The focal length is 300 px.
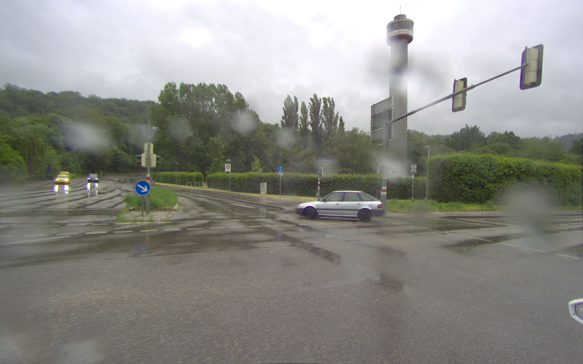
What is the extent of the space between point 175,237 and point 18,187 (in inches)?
1378

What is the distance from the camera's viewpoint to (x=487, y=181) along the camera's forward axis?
939 inches

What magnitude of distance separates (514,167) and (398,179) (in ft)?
35.5

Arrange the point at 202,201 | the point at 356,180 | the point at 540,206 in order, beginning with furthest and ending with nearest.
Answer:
the point at 356,180 > the point at 540,206 > the point at 202,201

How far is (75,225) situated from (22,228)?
130 centimetres

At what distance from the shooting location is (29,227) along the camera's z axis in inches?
354

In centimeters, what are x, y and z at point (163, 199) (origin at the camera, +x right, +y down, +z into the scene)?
(-742, 82, 1706)

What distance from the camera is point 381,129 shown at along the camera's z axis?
17.8m

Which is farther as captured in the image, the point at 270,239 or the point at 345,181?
the point at 345,181

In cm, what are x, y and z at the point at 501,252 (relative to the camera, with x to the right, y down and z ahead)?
(472, 151, 681)

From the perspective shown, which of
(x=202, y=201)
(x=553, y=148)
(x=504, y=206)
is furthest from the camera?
(x=553, y=148)

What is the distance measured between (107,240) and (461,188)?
2465 centimetres

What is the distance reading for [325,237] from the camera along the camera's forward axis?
13.7 meters

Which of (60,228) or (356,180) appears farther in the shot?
(356,180)

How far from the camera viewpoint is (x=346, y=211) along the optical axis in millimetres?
13635

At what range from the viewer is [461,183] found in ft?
79.9

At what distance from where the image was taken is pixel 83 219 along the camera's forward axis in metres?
11.4

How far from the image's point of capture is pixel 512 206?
21.5 metres

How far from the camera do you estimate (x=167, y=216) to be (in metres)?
12.8

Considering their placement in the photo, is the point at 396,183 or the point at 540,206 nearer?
the point at 540,206

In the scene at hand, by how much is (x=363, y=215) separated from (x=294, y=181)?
22951 millimetres

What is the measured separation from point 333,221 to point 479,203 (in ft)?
42.7

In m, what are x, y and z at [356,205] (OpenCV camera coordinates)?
(2.87, 0.93, 13.56)
